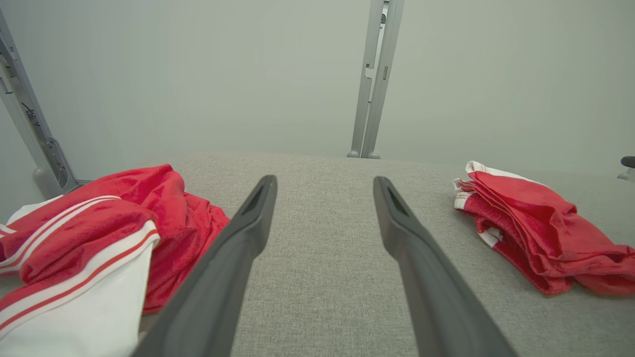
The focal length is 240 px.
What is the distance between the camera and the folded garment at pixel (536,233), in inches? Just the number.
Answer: 8.7
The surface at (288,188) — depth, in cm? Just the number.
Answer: 34.8
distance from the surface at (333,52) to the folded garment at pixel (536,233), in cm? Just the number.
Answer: 59.3
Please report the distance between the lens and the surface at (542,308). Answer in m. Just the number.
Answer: 0.210
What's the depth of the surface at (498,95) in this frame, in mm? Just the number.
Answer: 691
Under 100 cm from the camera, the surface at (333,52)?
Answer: yes
